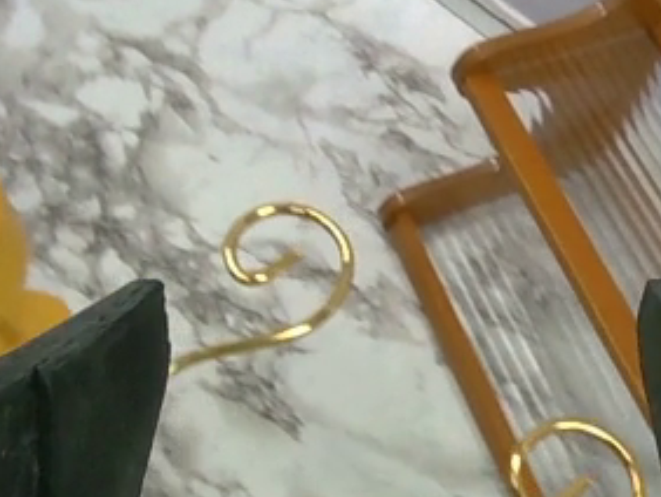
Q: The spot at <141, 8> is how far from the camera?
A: 74.5 centimetres
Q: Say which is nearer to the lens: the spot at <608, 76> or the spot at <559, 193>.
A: The spot at <559, 193>
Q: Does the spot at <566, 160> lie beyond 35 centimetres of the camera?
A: Yes
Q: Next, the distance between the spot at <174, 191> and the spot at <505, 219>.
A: 23.3 centimetres
